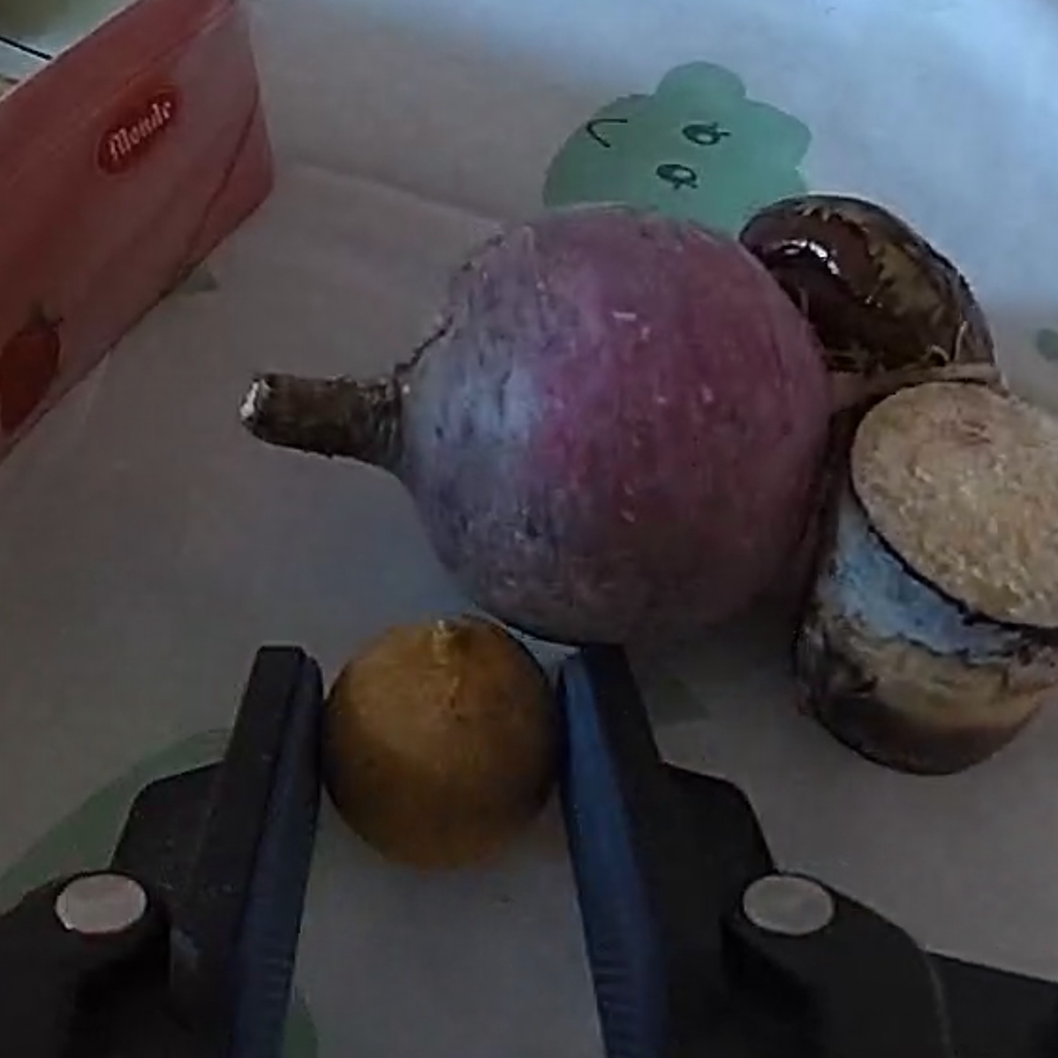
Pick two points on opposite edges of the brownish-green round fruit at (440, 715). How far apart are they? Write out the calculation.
Physical span ≈ 2.5 cm
Edges: (440, 618), (440, 866)
Span in the image = 866 - 618 = 248 px
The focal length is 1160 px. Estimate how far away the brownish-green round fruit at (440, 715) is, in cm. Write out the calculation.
Depth = focal length * physical span / span in the image = 1160 * 2.5 / 248 = 11.7 cm
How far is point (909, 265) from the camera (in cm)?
13.2
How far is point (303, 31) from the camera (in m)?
0.232
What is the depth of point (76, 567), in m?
0.149
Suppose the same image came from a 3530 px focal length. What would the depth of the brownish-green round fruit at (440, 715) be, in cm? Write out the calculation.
Depth = focal length * physical span / span in the image = 3530 * 2.5 / 248 = 35.6 cm
